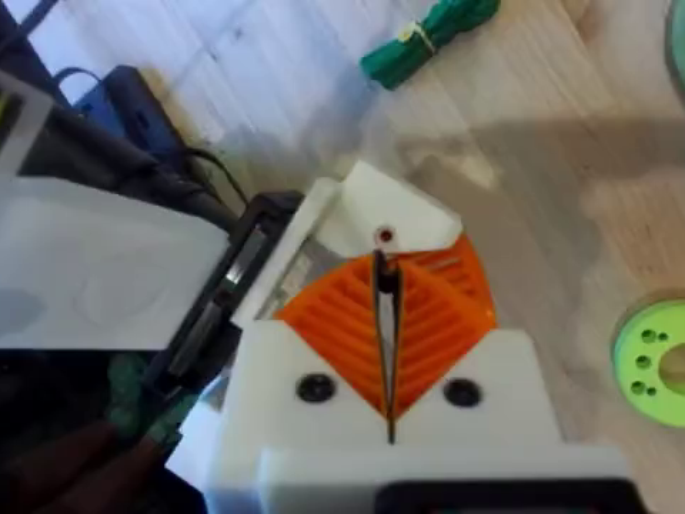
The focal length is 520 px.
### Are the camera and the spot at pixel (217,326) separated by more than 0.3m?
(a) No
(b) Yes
a

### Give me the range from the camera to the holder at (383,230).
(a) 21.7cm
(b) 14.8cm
a

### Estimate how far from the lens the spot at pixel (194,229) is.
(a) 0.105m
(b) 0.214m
b

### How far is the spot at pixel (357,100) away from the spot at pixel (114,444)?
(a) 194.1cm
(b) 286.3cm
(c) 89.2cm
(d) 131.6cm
d

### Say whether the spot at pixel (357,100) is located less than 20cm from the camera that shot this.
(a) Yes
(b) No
b

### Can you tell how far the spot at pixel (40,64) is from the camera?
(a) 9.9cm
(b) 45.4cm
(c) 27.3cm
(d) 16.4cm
b

